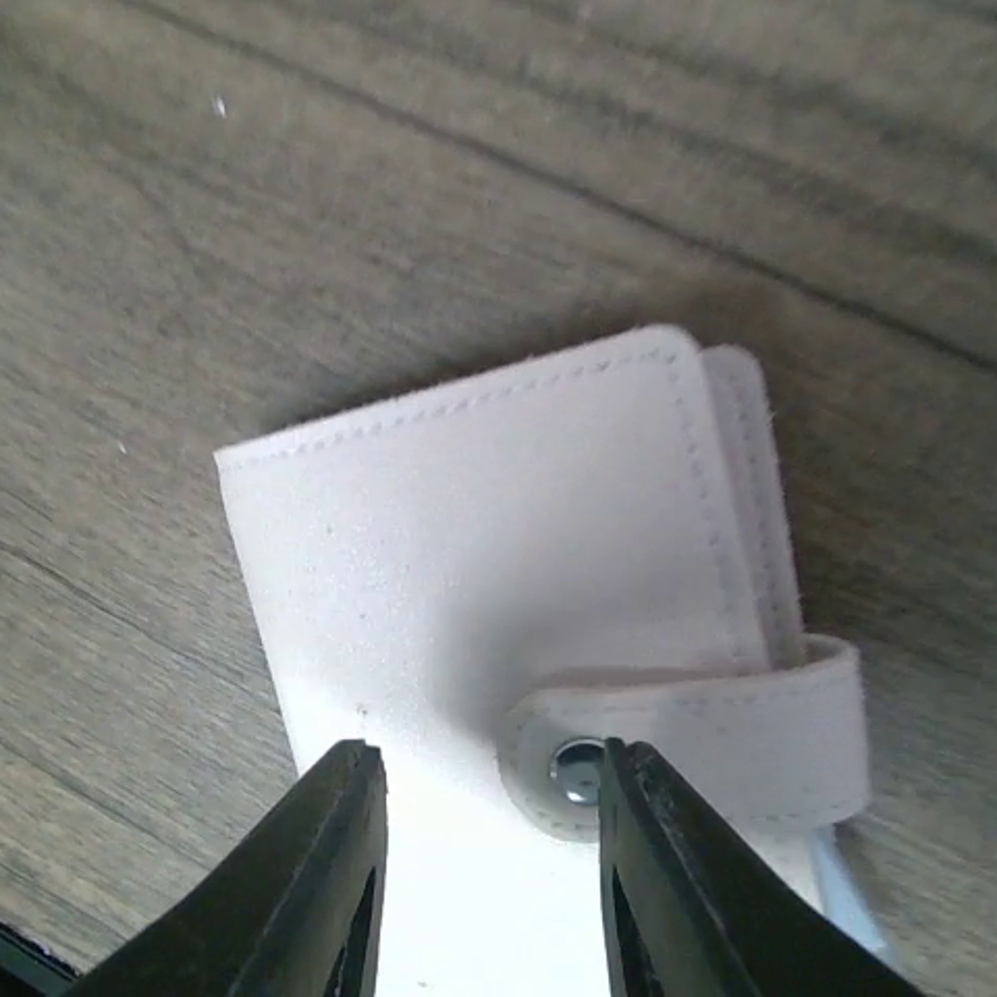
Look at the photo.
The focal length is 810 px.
Hey, is the strap within 1 inch of your fingertips right now? Write 1 for yes and 0 for no. 0
